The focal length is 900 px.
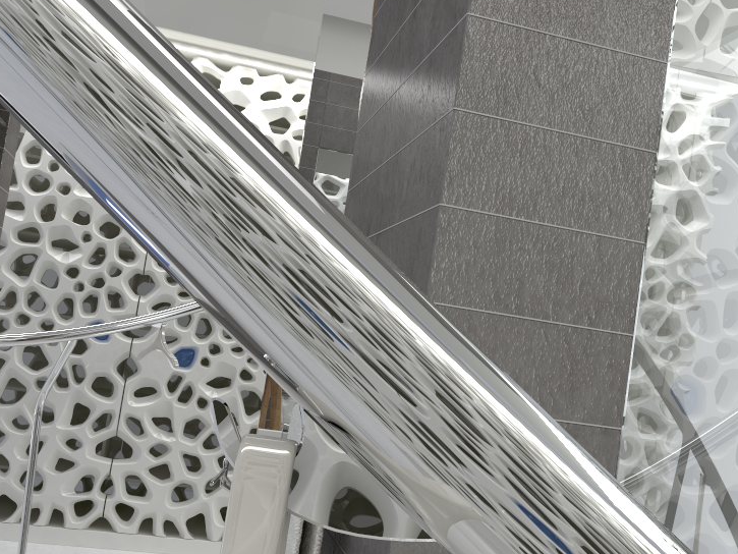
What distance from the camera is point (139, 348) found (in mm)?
5645

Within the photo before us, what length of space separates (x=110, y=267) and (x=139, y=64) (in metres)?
5.57

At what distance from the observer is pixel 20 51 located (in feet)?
1.02

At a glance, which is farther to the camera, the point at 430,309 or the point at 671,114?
the point at 671,114

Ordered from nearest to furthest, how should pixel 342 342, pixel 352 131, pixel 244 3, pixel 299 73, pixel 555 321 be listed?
pixel 342 342 → pixel 555 321 → pixel 352 131 → pixel 244 3 → pixel 299 73

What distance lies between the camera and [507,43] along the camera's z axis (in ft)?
4.10

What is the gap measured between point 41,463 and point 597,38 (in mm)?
5015

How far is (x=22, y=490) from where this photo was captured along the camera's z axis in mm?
5479

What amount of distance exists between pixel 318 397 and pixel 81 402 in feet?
18.5

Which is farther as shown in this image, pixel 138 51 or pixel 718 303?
pixel 718 303

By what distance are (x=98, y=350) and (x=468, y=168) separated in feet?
15.6

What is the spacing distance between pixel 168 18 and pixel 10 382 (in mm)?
2555

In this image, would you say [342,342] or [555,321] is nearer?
[342,342]

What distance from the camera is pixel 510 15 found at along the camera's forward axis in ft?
4.11

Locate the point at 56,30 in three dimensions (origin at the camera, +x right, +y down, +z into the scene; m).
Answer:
(-0.10, -0.08, 0.31)

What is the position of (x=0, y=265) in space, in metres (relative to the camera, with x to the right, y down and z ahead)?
(-2.20, -0.07, 5.51)

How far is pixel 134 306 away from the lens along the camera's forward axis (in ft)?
18.6

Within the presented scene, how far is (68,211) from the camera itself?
5.63 m

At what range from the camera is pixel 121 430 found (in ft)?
18.4

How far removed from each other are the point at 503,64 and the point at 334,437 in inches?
40.0

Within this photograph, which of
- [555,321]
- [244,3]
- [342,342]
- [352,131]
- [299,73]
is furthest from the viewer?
[299,73]

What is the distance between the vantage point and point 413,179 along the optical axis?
1.39 metres

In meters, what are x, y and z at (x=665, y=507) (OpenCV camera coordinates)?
(0.42, 0.33, 1.26)
